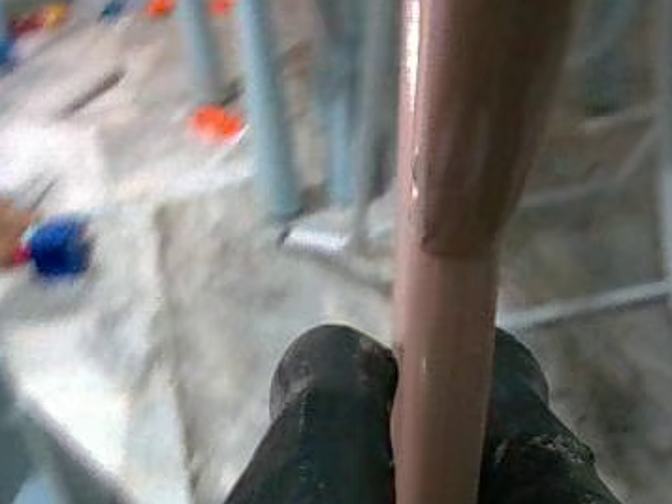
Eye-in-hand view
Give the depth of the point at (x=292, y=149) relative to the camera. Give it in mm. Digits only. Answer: 1235
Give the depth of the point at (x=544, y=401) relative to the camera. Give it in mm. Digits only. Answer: 76
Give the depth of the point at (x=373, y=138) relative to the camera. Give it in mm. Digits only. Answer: 896
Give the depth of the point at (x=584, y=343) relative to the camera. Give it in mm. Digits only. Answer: 1026
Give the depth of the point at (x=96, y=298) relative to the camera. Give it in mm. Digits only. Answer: 1186
